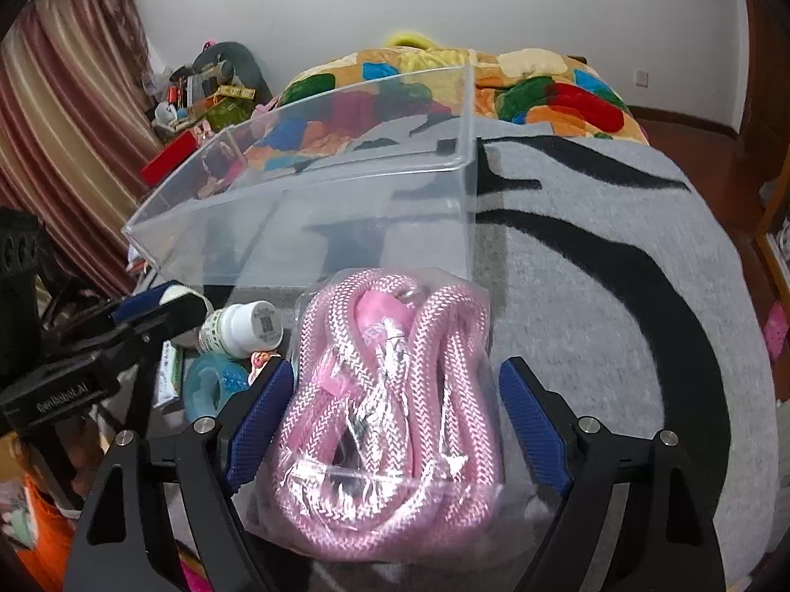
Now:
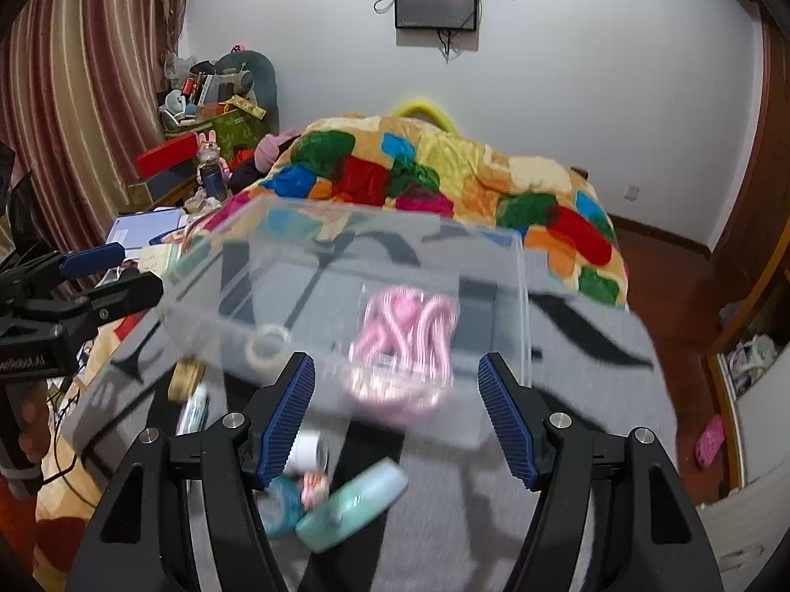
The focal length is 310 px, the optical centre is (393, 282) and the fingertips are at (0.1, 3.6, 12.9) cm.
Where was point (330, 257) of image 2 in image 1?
[306, 164]
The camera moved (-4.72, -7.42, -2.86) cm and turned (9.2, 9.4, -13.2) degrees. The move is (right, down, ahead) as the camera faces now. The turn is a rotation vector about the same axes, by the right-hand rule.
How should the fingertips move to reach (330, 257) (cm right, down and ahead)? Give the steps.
In image 1: (306, 164)
Lens distortion: too large to triangulate
Depth ≈ 31.4 cm
Right of the camera = (x - centre x) × depth / focal length = (330 - 393) × 31.4 / 310 = -6.4 cm
Down from the camera = (y - centre y) × depth / focal length = (257 - 282) × 31.4 / 310 = -2.5 cm
Offset = (right, down, depth) - fingertips = (-6.4, -2.5, 31.4) - (0.1, 3.6, 12.9) = (-6.5, -6.1, 18.5) cm
Between the fingers? no
